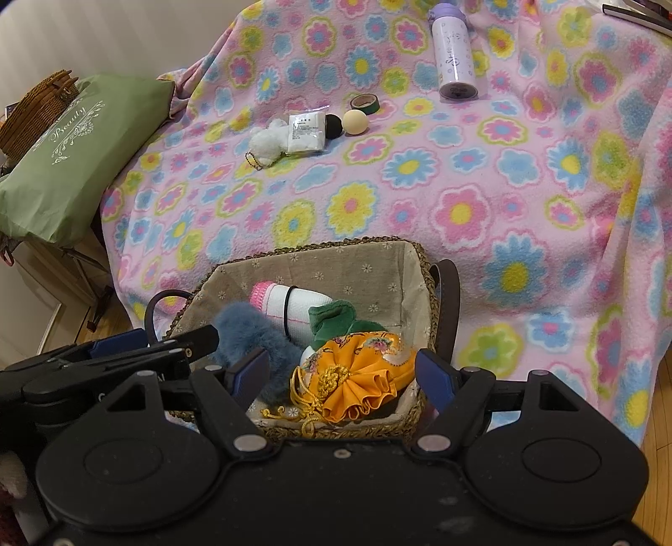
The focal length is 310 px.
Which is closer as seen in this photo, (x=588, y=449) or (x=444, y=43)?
(x=588, y=449)

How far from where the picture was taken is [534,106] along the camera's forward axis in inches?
12.72

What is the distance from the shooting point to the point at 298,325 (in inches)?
10.75

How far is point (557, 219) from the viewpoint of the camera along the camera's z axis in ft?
0.778

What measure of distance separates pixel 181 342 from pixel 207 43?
2.290ft

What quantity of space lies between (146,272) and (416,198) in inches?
15.05

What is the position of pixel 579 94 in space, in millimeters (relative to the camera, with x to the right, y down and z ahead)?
(262, -204, 230)

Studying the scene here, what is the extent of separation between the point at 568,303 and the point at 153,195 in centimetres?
64.3

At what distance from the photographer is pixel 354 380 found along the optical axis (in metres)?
0.177

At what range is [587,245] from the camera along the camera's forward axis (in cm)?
21.5

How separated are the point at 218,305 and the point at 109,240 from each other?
350 mm

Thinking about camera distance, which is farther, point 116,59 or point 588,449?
point 116,59

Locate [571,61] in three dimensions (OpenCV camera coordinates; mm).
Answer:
(251, -238, 213)

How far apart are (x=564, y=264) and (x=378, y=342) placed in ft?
0.593

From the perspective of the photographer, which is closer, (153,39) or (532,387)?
(532,387)

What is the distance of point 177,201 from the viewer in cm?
45.7

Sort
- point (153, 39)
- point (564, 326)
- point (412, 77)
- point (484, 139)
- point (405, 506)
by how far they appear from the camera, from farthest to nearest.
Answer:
point (153, 39) → point (412, 77) → point (484, 139) → point (564, 326) → point (405, 506)

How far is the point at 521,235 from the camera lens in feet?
0.788

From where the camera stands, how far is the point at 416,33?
409 millimetres

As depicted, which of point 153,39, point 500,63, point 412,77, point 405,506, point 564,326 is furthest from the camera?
point 153,39

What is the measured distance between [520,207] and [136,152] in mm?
699

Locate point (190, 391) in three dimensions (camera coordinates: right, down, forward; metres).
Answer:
(-0.044, 0.033, 0.079)

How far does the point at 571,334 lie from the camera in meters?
0.225
